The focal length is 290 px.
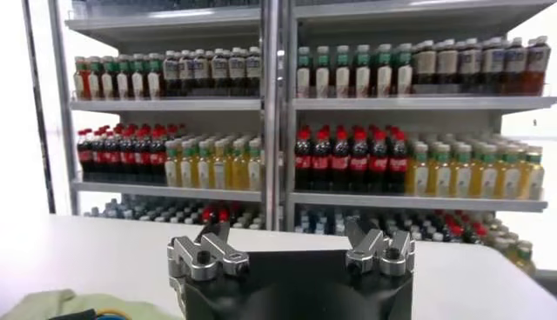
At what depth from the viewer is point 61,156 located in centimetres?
203.6

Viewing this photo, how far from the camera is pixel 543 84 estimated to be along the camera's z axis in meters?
0.954

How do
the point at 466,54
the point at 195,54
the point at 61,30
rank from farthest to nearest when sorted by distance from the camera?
the point at 61,30
the point at 195,54
the point at 466,54

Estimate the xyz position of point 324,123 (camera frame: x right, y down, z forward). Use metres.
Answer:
(0.199, -0.185, 1.351)

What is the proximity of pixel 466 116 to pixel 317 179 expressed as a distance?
2.472 ft

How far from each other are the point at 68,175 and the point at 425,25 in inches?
91.72

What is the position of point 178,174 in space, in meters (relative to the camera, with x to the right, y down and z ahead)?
(-0.430, 0.045, 1.204)

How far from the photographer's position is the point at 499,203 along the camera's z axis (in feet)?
3.197

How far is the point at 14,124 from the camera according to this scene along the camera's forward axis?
2045 millimetres

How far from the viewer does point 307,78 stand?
3.550 ft

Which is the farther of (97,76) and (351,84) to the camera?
(97,76)

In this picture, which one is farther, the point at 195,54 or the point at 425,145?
the point at 195,54

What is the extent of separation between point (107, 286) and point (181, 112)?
3.793 feet

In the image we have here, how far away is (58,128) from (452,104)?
2395 mm

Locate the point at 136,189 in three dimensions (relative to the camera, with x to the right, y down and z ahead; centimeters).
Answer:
(-61.6, 10.8, 121.6)

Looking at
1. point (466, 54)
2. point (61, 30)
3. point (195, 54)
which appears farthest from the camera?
point (61, 30)

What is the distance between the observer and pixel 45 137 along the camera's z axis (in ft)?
3.891

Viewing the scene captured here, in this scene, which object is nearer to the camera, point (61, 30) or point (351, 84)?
point (351, 84)

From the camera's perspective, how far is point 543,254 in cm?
140.6

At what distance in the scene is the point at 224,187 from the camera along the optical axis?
46.04 inches

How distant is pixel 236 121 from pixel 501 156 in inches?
42.91

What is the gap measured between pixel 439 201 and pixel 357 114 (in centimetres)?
51.9

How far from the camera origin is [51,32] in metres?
1.869
